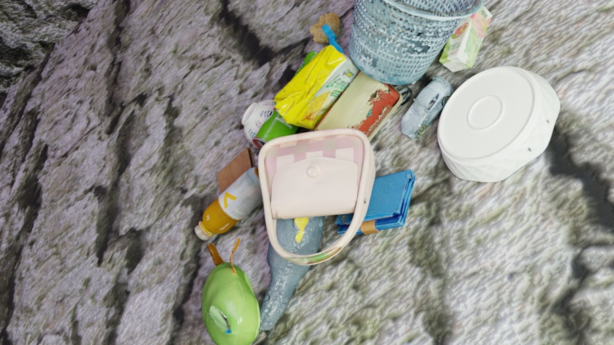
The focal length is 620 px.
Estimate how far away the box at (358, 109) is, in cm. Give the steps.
Edge pixels: (362, 71), (316, 130)
Physical span across the line of sight ≈ 13.9 cm
Apparent span = √((362 - 316)² + (130 - 71)²) = 75 px
Distance = focal length × physical span / apparent span = 620 × 13.9 / 75 = 114.9 cm
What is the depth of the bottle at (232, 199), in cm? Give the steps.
Edge pixels: (196, 235), (259, 180)
Physical span across the line of sight ≈ 17.0 cm
Apparent span = √((259 - 196)² + (235 - 180)²) = 84 px
Distance = focal length × physical span / apparent span = 620 × 17.0 / 84 = 125.5 cm
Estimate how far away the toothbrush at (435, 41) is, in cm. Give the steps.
Edge pixels: (450, 12), (403, 83)
Physical span across the line of sight ≈ 16.3 cm
Apparent span = √((450 - 403)² + (83 - 12)²) = 85 px
Distance = focal length × physical span / apparent span = 620 × 16.3 / 85 = 118.9 cm
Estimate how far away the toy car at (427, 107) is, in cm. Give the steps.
Edge pixels: (445, 79), (406, 136)
Physical span across the line of sight ≈ 12.1 cm
Apparent span = √((445 - 406)² + (136 - 79)²) = 69 px
Distance = focal length × physical span / apparent span = 620 × 12.1 / 69 = 108.7 cm
